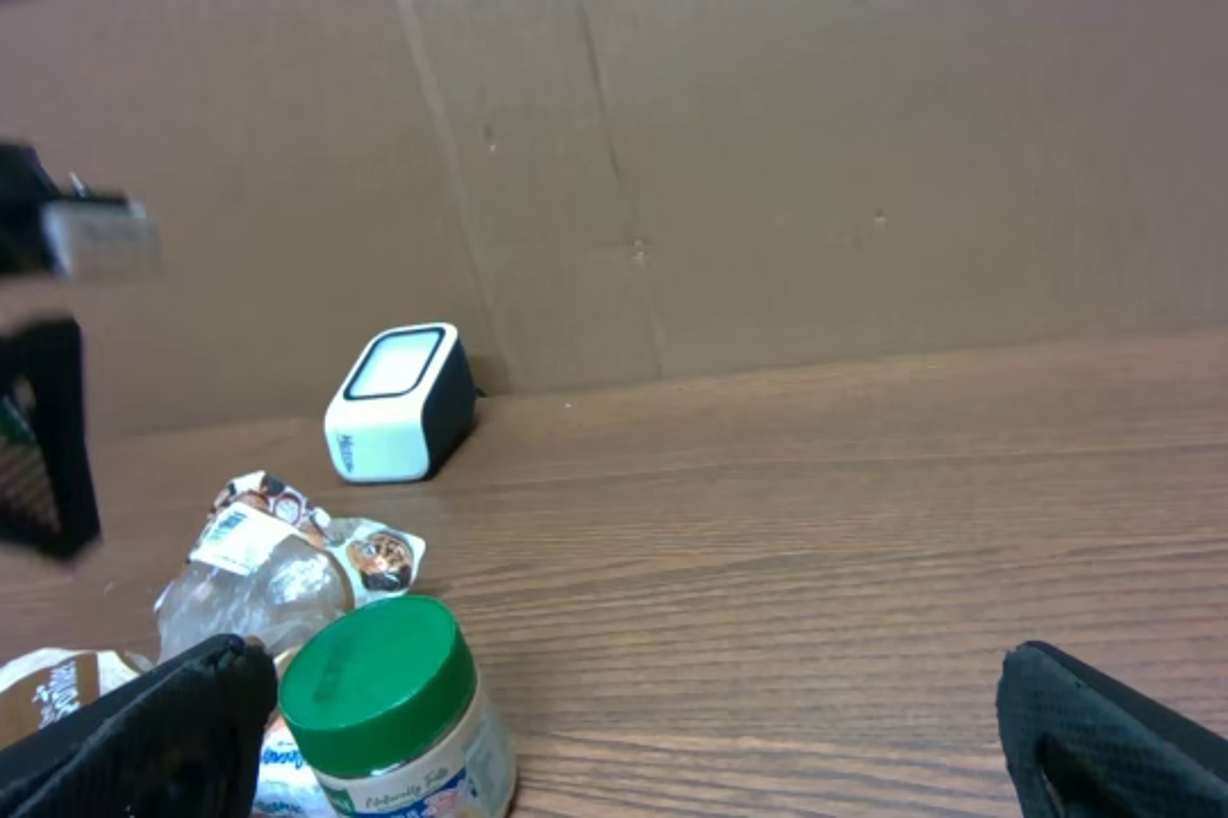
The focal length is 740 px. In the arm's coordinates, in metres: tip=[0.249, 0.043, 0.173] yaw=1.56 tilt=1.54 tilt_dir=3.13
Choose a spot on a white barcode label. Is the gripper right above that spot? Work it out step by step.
White barcode label: pixel (249, 532)
Going straight down, the gripper lands: below the image
Gap right in the image ≈ -0.262 m
Gap up in the image ≈ 0.275 m
Image right, in the arm's axes = (cos(yaw), sin(yaw)) = (cos(1.56), sin(1.56)) = (0.011, 1.000)
Image up, in the arm's axes = (-sin(yaw), cos(yaw)) = (-1.000, 0.011)
Move = gap right * image right + gap up * image up = -0.262 * (0.011, 1.000) + 0.275 * (-1.000, 0.011) = (-0.278, -0.259) m
Goal = tip + move = (0.249, 0.043) + (-0.278, -0.259) = (-0.029, -0.216) m
Distance to move = sqrt((-0.278)^2 + (-0.259)^2) = 0.380 m
Lined up (within 0.02 m)? 0.380 >= 0.02, so no
